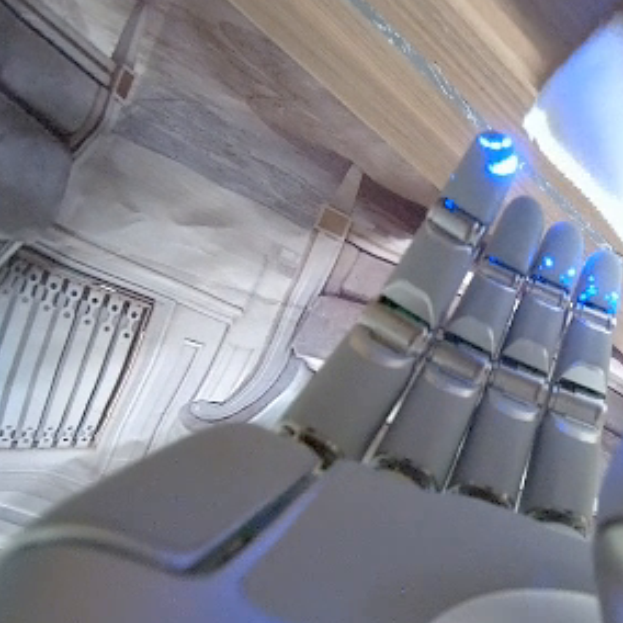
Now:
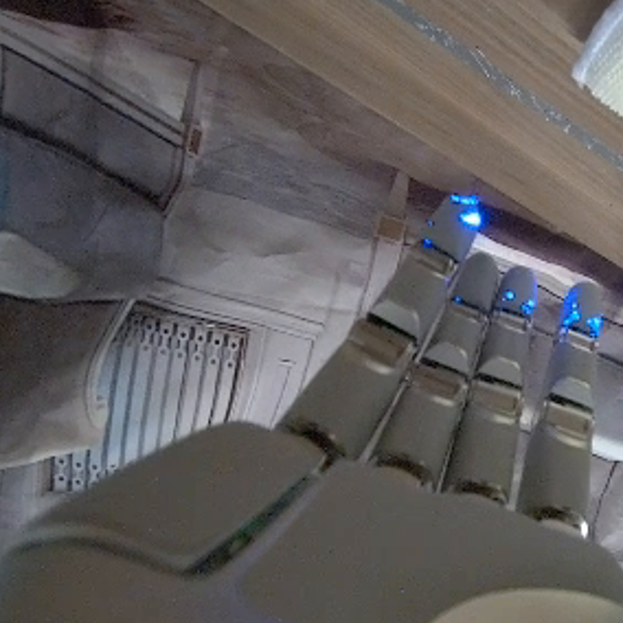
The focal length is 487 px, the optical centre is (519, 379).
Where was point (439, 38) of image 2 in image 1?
[398, 42]
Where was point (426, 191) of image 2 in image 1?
[379, 191]
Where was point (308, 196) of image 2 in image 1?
[246, 170]
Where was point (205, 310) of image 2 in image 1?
[105, 271]
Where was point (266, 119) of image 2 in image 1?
[212, 79]
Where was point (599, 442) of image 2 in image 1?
hidden
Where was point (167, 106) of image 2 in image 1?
[98, 39]
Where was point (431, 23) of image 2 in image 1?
[389, 24]
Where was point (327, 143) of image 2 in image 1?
[278, 119]
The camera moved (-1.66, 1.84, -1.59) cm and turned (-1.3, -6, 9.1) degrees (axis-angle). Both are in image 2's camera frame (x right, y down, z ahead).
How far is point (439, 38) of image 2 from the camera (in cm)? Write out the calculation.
In image 1: (398, 42)
Lens distortion: small, but non-square pixels can throw off triangulation
Estimated depth ≈ 26.7 cm
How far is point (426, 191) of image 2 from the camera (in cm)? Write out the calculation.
In image 1: (379, 191)
Lens distortion: small, but non-square pixels can throw off triangulation
Estimated depth ≈ 50.9 cm
